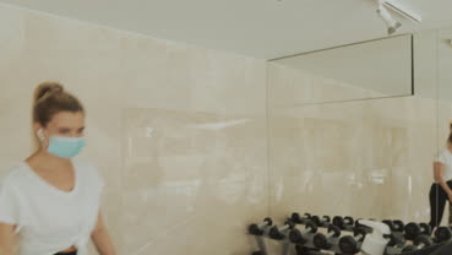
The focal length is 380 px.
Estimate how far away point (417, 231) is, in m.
2.473
